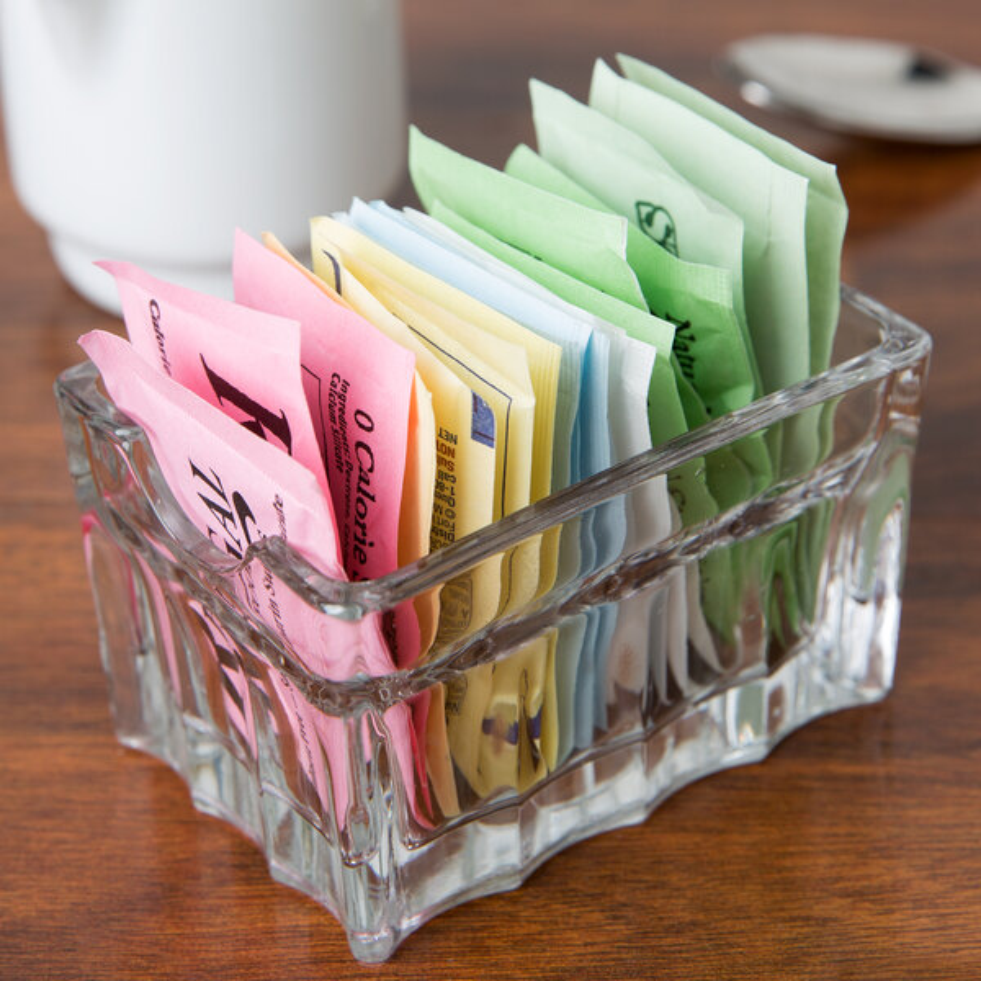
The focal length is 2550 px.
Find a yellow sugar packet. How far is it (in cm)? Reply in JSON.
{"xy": [510, 494], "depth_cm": 31.4}
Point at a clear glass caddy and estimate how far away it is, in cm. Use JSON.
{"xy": [527, 674], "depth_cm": 32.6}
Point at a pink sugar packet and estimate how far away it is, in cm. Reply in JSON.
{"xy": [241, 517], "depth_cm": 31.4}
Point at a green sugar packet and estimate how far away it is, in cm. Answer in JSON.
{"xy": [819, 277], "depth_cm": 33.8}
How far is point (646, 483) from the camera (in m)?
0.320
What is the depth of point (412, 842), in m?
0.327
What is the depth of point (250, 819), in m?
0.348
